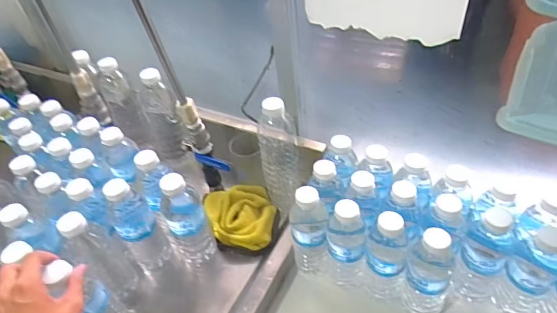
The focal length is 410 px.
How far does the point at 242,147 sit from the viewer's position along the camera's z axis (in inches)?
28.45

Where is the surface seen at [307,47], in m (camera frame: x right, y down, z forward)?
(0.046, -0.169, 0.630)

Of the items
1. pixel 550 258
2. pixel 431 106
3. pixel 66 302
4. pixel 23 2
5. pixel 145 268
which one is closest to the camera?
pixel 66 302

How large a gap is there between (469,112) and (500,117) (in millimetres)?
41

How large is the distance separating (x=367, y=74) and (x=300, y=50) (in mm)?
112

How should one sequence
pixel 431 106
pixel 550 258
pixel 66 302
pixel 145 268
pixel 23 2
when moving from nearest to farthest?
pixel 66 302 → pixel 550 258 → pixel 431 106 → pixel 145 268 → pixel 23 2

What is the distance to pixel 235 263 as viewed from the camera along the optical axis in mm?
655

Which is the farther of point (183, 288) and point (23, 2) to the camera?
point (23, 2)

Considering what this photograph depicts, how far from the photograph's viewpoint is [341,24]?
0.553 metres

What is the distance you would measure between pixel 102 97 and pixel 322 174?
46.7 centimetres

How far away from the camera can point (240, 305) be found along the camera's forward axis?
589 mm

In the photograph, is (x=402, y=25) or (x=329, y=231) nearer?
(x=402, y=25)

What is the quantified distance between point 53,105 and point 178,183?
0.338 m

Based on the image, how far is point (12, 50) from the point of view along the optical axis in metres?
1.061

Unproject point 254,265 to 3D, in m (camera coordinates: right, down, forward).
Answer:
(-0.038, 0.172, 0.642)

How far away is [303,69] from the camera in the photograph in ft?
2.156

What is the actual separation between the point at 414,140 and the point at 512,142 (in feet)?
0.419

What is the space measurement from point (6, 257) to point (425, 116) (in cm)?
58.4

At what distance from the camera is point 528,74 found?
18.71 inches

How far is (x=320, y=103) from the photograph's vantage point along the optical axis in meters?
0.680

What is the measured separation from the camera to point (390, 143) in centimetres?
63.2

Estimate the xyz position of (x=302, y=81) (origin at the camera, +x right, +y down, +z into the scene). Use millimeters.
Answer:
(39, -123, 672)
